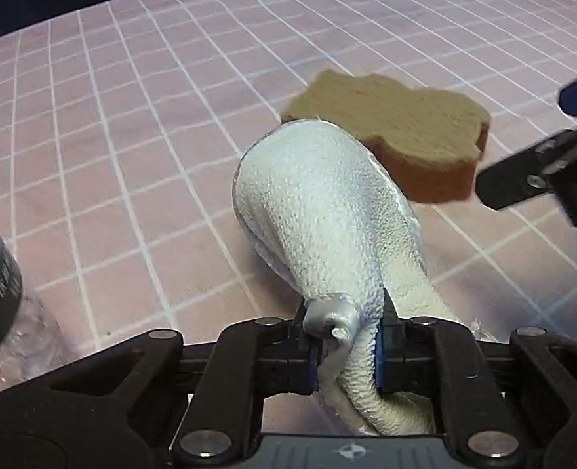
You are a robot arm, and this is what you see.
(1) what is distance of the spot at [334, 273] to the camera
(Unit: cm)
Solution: 12.2 cm.
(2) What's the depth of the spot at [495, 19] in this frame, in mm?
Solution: 452 mm.
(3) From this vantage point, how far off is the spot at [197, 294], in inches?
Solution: 9.4 in.
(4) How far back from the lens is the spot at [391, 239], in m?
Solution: 0.154 m.
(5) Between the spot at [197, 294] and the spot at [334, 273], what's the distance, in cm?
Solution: 13.0 cm.
